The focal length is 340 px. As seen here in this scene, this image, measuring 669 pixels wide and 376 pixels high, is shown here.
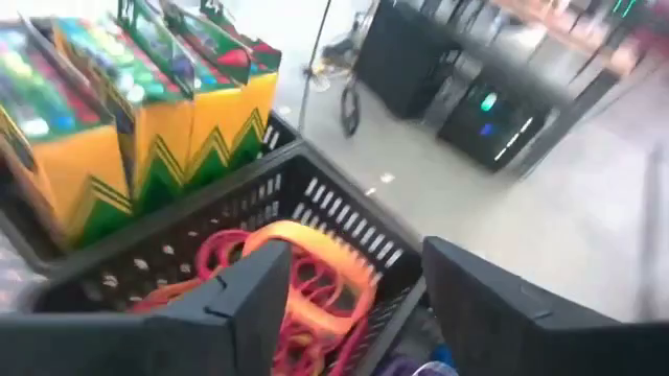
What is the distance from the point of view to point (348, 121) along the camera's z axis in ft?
6.705

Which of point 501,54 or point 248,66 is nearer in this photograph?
point 248,66

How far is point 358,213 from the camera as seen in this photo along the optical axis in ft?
0.669

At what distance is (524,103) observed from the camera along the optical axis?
80.66 inches

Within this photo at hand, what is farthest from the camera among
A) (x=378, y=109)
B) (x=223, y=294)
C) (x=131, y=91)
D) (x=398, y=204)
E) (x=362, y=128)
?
(x=378, y=109)

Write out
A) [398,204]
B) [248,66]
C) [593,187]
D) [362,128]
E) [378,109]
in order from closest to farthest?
[248,66], [398,204], [362,128], [378,109], [593,187]

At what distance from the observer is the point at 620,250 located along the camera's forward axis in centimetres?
211.9

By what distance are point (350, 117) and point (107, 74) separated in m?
1.941

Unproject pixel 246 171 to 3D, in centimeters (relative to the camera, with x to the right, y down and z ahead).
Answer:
(-4.8, -1.0, 19.1)

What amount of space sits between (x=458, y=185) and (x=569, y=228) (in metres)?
0.778

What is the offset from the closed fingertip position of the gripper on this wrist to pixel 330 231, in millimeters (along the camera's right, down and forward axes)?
(-11, 8, 109)

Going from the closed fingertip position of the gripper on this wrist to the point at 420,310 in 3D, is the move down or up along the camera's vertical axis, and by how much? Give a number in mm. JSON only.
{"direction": "down", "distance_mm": 60}

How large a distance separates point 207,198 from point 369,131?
2007mm

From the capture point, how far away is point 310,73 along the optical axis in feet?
7.757

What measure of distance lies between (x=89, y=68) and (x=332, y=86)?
2312mm

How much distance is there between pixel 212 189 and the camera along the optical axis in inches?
6.92

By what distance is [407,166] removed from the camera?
1997 mm

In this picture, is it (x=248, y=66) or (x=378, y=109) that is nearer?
(x=248, y=66)

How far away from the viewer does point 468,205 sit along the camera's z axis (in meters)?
1.940

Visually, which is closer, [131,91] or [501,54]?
[131,91]

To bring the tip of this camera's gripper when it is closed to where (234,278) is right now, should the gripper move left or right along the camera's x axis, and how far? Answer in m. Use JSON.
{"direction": "left", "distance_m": 0.031}

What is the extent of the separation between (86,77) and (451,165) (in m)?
2.199

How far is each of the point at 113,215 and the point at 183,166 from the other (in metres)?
0.039

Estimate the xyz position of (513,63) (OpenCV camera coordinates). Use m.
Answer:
(1.175, -0.819, 2.165)

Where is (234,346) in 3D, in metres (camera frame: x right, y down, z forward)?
(-0.017, 0.028, 0.060)

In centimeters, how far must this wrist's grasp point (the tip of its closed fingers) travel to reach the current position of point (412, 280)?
10.0

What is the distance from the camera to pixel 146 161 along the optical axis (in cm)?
15.4
